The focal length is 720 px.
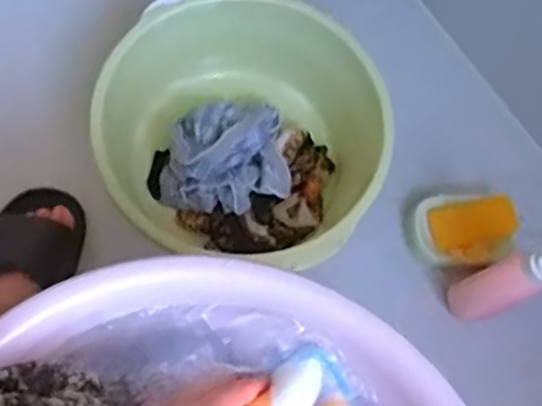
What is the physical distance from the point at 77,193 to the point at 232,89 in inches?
13.27

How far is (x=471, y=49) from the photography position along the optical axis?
1.085m

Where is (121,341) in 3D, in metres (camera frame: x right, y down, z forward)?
(-0.106, 0.098, 0.497)

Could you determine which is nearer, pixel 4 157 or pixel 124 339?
pixel 124 339

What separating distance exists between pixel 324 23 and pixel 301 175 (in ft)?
0.657

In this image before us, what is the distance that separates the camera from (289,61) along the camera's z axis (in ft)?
3.304

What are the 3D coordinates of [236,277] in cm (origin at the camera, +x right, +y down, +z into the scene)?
(-2.4, 5.1, 48.8)

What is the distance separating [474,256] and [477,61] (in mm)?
319

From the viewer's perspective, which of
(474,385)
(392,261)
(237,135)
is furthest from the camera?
(392,261)

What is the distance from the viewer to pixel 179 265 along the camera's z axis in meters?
0.481

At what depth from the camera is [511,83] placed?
42.27 inches

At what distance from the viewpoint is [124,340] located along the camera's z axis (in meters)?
0.497

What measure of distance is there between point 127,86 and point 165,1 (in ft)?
0.393

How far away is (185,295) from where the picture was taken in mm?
493

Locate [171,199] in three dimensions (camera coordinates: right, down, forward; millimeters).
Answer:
(-131, -4, 927)

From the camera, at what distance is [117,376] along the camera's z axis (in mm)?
497

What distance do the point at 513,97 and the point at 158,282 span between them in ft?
2.480

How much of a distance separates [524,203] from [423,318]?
21.6 cm

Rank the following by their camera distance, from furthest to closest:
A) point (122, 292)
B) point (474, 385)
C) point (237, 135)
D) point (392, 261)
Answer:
1. point (392, 261)
2. point (474, 385)
3. point (237, 135)
4. point (122, 292)

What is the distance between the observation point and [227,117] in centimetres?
91.5

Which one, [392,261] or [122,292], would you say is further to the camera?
[392,261]

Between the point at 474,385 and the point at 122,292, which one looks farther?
the point at 474,385

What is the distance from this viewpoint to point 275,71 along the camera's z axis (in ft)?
3.331
